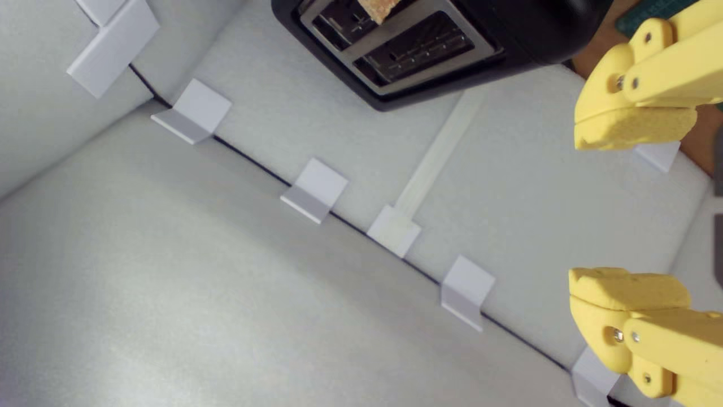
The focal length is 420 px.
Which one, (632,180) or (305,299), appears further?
(632,180)

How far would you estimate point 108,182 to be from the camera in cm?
54.1

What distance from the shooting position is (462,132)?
27.53 inches

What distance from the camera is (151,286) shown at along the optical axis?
473mm

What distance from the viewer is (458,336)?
1.954 ft

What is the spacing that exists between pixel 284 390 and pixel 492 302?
15.42 inches

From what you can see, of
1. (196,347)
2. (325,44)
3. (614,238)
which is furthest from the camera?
(614,238)

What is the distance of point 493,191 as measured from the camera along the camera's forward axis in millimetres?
713

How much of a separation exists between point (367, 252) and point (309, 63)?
32.8 centimetres

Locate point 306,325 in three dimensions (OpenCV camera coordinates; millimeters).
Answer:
(-51, 132, 500)

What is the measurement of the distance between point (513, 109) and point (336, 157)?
12.63 inches

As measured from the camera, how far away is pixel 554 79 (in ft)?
2.451

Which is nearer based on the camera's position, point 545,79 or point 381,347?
point 381,347

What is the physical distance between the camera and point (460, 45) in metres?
0.433

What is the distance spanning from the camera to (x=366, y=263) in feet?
1.973

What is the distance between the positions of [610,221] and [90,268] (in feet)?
2.554

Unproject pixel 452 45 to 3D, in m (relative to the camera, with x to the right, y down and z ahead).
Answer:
(0.109, -0.177, 0.446)
